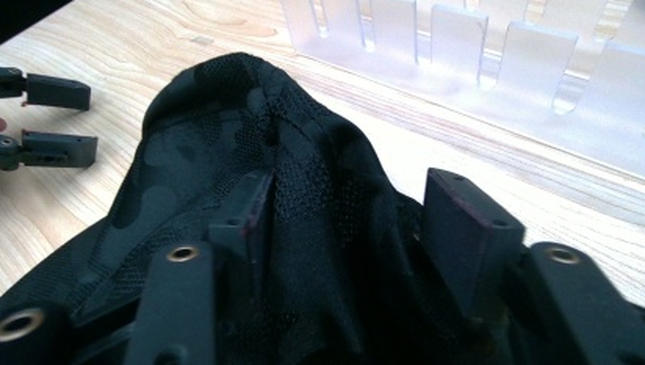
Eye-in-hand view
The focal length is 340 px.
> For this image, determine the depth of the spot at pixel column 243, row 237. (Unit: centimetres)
Its depth is about 7.3 cm.
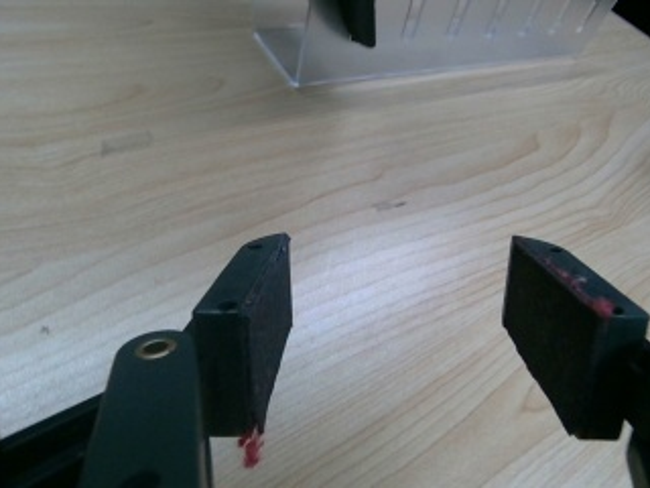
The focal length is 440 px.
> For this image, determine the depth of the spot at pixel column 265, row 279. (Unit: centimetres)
Its depth is about 8.3 cm.
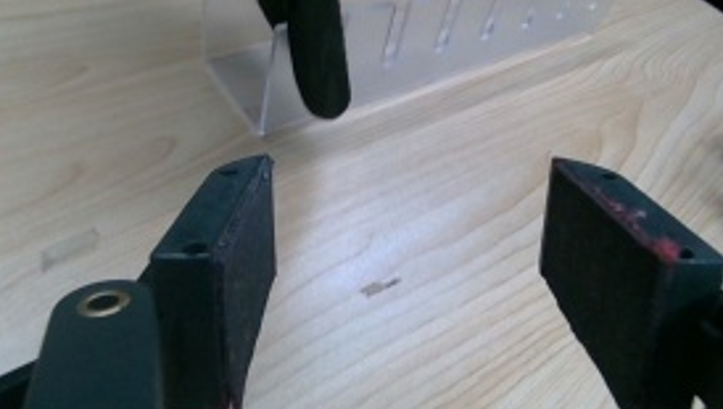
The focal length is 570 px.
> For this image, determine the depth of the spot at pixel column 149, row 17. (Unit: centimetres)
Its depth is about 31.9 cm.
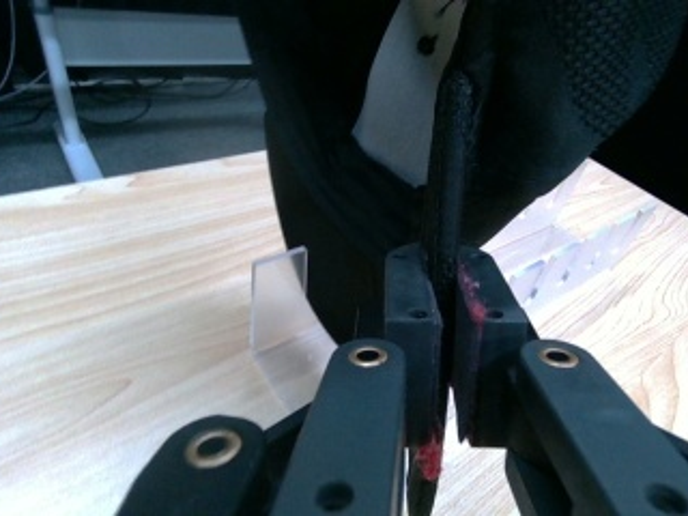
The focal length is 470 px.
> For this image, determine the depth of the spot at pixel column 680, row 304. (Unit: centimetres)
Its depth is about 34.7 cm.
